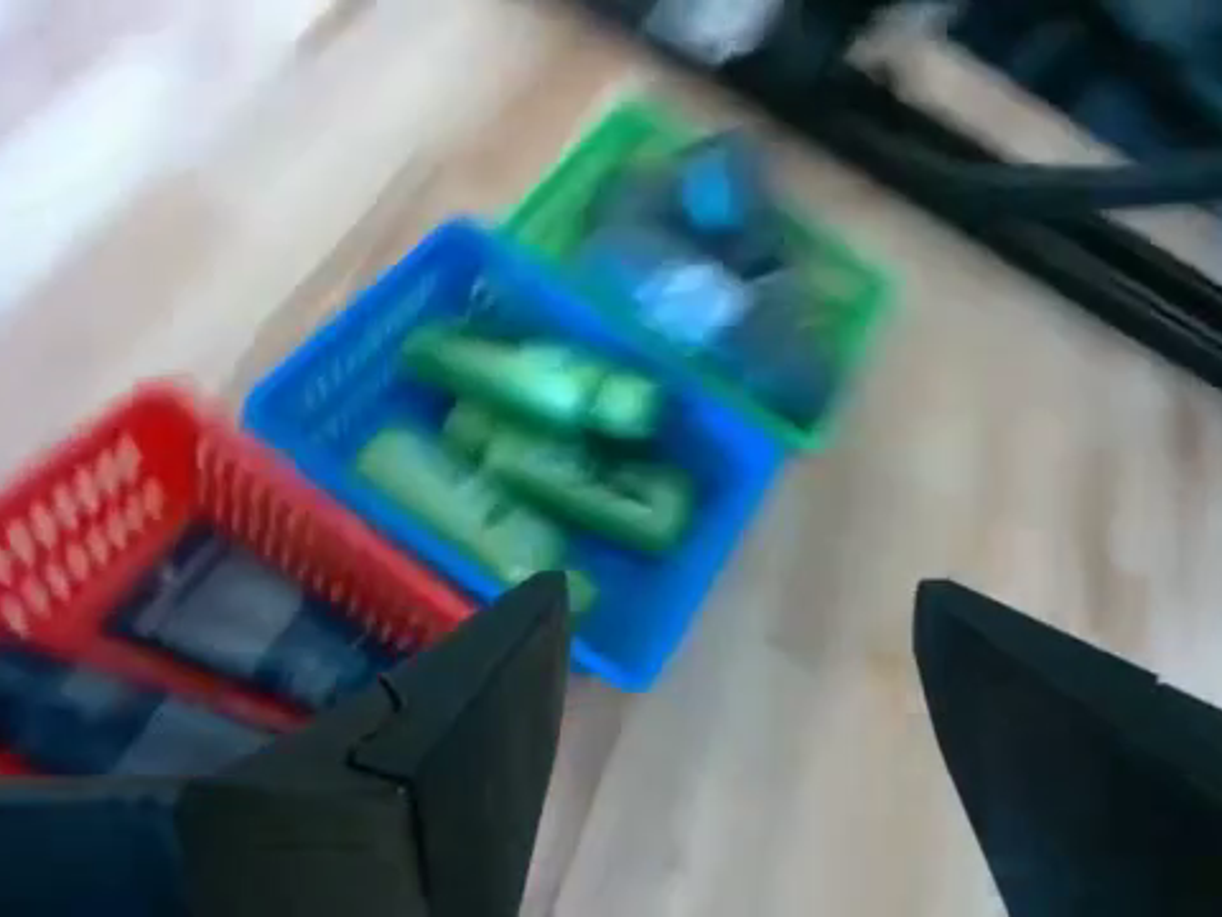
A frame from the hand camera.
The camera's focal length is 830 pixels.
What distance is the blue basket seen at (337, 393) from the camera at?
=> ~0.281 metres
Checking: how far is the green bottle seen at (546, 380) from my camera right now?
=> ~0.307 metres
